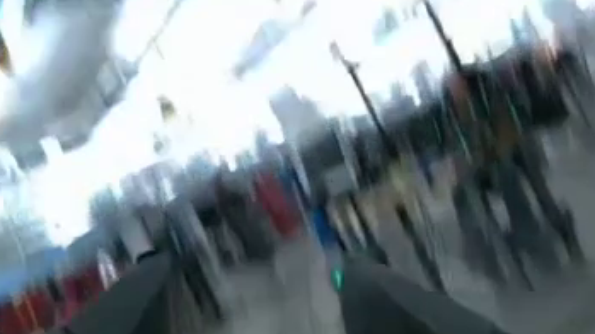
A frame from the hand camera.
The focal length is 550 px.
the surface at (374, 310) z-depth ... 9.2 centimetres
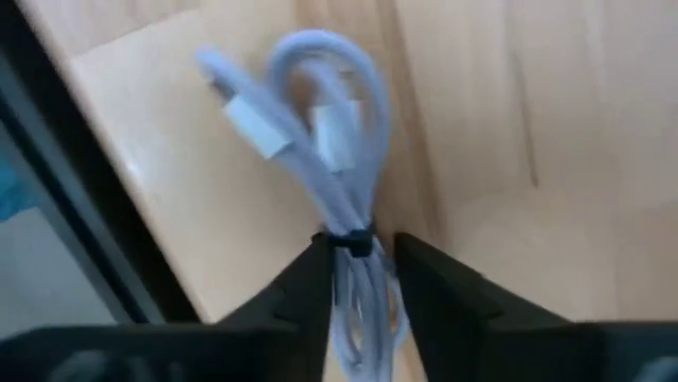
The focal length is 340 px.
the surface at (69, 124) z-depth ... 10.1 centimetres
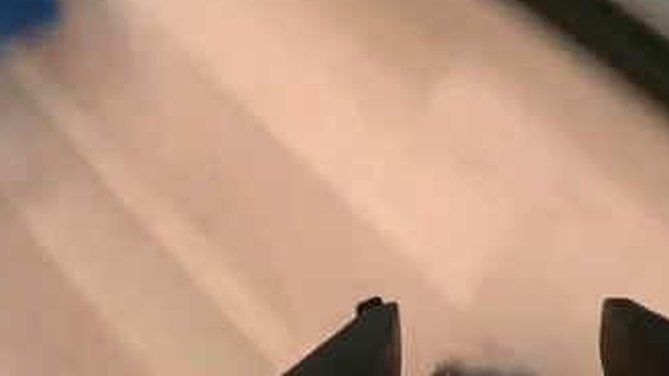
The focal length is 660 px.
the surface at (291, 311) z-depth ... 22.2 centimetres
